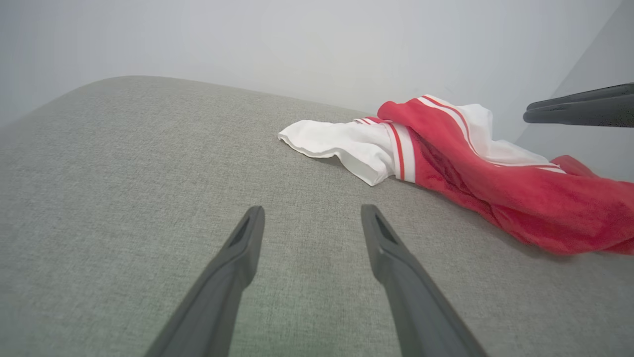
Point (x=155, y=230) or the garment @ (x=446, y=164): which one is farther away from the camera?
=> The garment @ (x=446, y=164)
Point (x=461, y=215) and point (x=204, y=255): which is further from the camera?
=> Point (x=461, y=215)
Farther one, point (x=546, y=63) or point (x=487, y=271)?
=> Point (x=546, y=63)
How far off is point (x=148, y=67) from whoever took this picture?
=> 55.8 centimeters
